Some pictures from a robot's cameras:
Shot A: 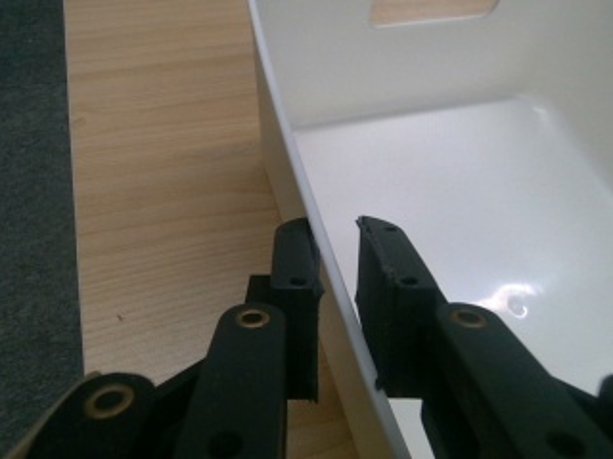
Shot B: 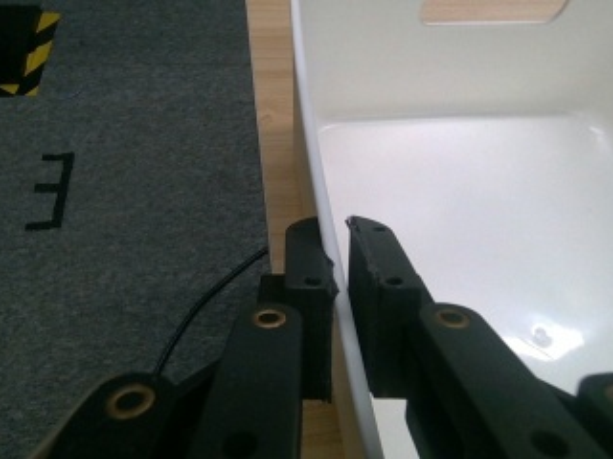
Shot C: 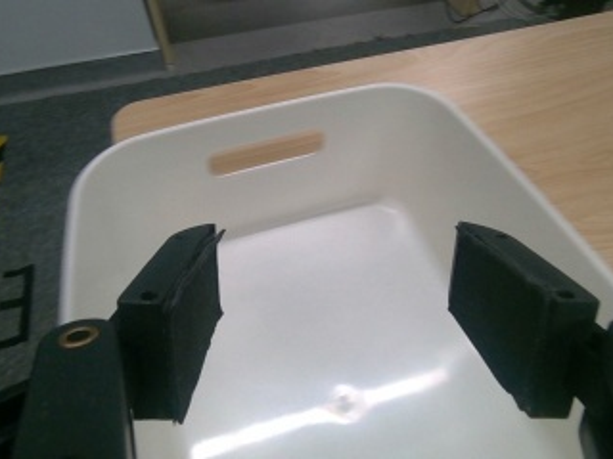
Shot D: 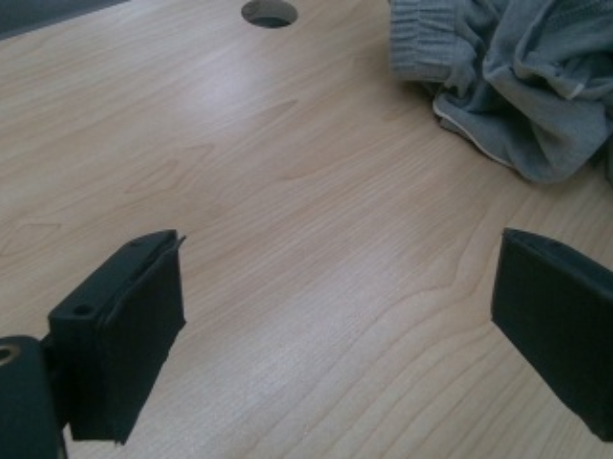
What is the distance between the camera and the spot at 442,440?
Approx. 17.7 cm
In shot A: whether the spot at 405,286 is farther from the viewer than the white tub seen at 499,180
No
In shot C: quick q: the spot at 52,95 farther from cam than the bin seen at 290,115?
Yes
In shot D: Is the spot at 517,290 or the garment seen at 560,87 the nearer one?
The spot at 517,290
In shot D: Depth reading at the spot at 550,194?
Approx. 26.6 cm
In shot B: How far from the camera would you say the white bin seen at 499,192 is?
Approx. 22.1 cm
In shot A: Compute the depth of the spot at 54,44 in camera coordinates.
Approx. 109.7 cm
